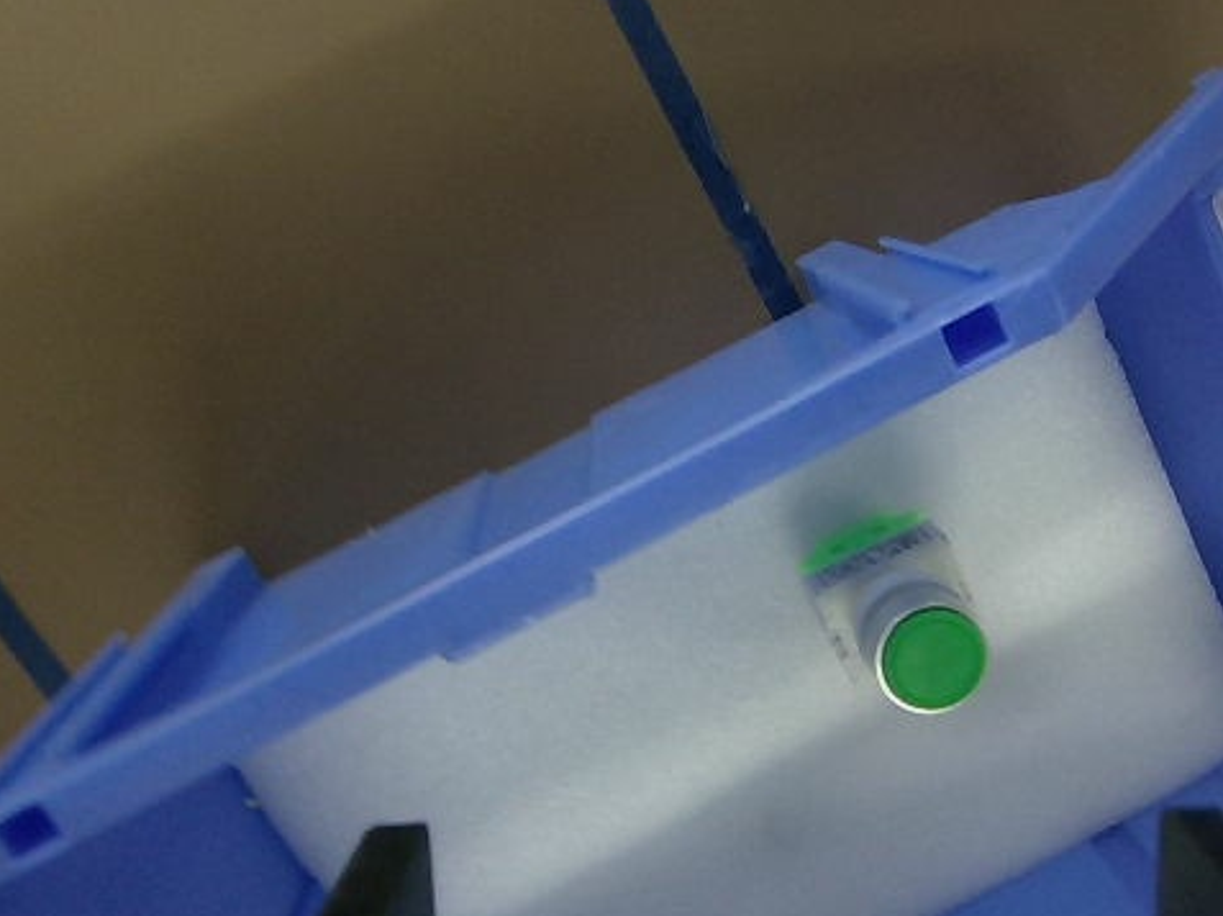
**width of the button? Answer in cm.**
About 2.8 centimetres

